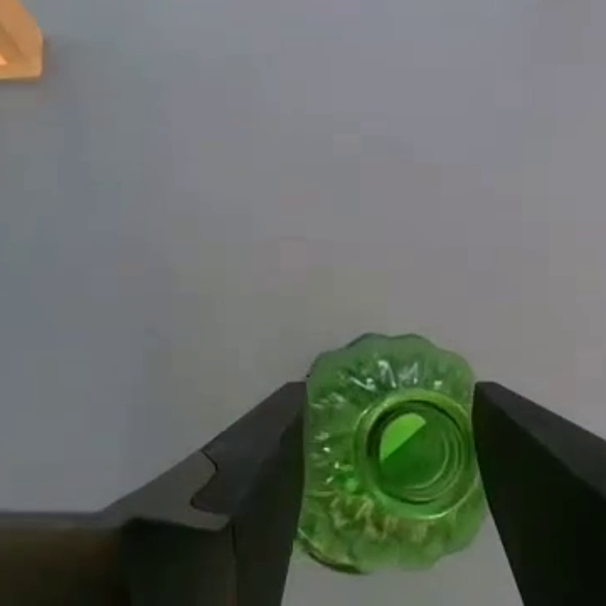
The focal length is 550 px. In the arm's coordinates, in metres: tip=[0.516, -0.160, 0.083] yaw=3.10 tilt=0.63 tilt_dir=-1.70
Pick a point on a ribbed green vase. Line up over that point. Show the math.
Ribbed green vase: at (388, 453)
Spot straight below the gripper: (386, 405)
Error right in the picture: about -0.001 m
Error up in the picture: about -0.010 m
Picture right, in the arm's axes = (cos(yaw), sin(yaw)) = (cos(3.10), sin(3.10)) = (-0.999, 0.042)
Picture up, in the arm's axes = (-sin(yaw), cos(yaw)) = (-0.042, -0.999)
Move = error right * picture right + error up * picture up = -0.001 * (-0.999, 0.042) + (-0.010) * (-0.042, -0.999) = (0.001, 0.010) m
New position = tip + move = (0.516, -0.160) + (0.001, 0.010) = (0.517, -0.150) m
Length of the move = sqrt(0.001^2 + 0.010^2) = 0.010 m
Lined up already (within 0.02 m)? 0.010 < 0.02, so yes
